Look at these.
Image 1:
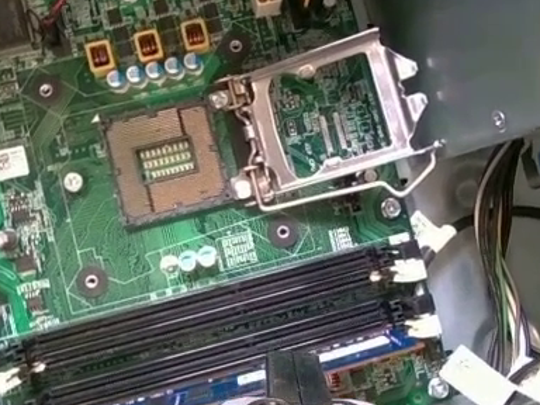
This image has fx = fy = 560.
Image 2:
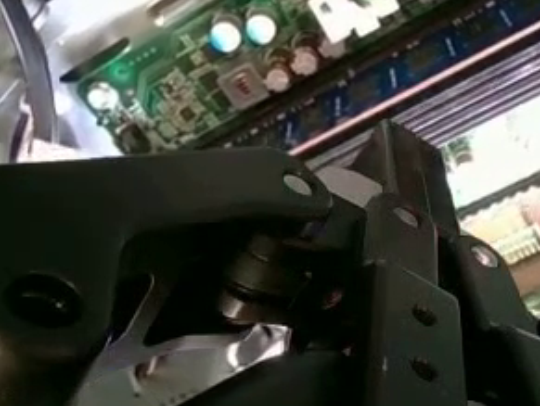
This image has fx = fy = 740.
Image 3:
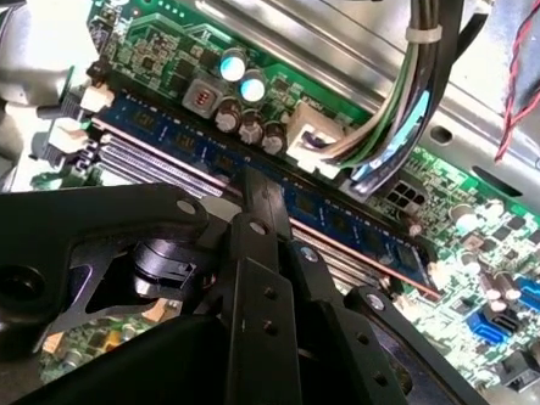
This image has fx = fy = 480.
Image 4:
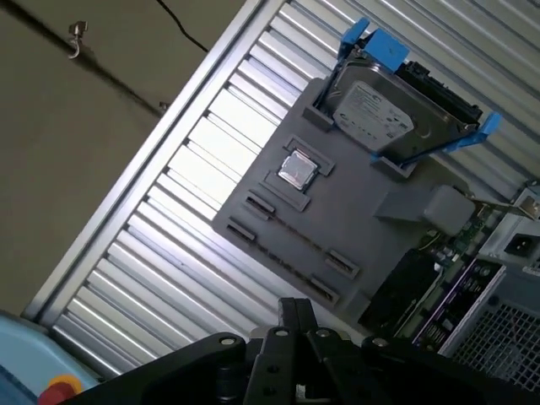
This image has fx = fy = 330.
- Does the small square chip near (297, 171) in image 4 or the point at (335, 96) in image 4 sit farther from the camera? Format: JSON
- {"result": "small square chip near (297, 171) in image 4"}
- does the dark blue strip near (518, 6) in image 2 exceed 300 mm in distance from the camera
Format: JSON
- {"result": false}
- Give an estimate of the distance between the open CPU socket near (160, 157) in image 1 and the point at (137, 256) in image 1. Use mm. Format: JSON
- {"result_mm": 39}
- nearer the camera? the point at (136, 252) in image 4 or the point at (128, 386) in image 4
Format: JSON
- {"result": "point at (128, 386) in image 4"}
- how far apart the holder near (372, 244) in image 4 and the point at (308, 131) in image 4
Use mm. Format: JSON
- {"result_mm": 144}
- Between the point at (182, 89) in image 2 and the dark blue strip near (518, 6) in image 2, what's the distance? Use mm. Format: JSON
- {"result_mm": 97}
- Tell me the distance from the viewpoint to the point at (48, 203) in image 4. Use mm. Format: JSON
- {"result_mm": 1171}
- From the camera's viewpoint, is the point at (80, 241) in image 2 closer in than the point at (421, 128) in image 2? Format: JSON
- {"result": true}
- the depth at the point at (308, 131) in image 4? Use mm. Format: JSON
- {"result_mm": 368}
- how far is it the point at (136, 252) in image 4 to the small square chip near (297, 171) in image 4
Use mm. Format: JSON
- {"result_mm": 203}
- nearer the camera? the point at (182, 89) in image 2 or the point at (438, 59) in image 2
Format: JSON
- {"result": "point at (438, 59) in image 2"}
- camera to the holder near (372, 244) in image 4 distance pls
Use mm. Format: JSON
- {"result_mm": 370}
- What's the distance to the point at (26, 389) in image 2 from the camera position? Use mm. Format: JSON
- {"result_mm": 69}
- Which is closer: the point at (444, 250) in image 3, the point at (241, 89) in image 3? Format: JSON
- {"result": "point at (241, 89) in image 3"}
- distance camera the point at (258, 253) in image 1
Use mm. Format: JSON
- {"result_mm": 215}
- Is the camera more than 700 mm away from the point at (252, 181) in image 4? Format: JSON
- {"result": false}
